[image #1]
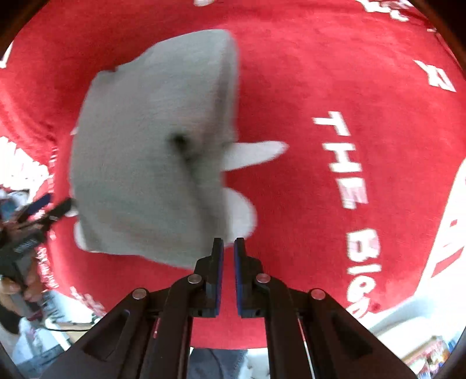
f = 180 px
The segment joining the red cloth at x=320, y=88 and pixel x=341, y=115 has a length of 40 mm.
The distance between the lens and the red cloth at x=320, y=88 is 154 mm.
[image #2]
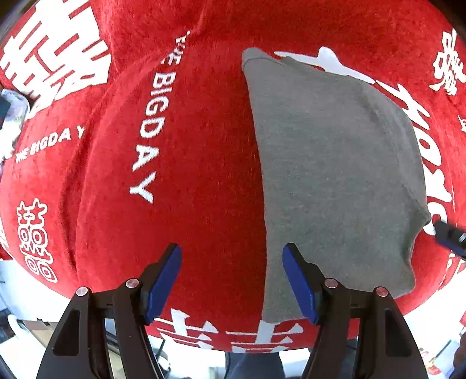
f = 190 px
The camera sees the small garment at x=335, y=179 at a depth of 137 mm.
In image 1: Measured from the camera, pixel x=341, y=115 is 147 mm away.
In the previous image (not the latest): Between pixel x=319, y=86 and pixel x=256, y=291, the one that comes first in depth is pixel x=256, y=291.
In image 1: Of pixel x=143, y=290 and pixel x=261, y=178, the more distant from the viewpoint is pixel x=261, y=178.
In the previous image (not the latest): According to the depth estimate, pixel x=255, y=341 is 162 mm from the camera.
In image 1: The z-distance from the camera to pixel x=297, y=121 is 157 mm.
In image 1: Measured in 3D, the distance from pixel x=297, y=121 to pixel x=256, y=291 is 155 mm.
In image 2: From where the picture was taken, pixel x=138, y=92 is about 221 mm away.
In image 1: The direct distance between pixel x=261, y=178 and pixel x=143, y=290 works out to 128 mm.
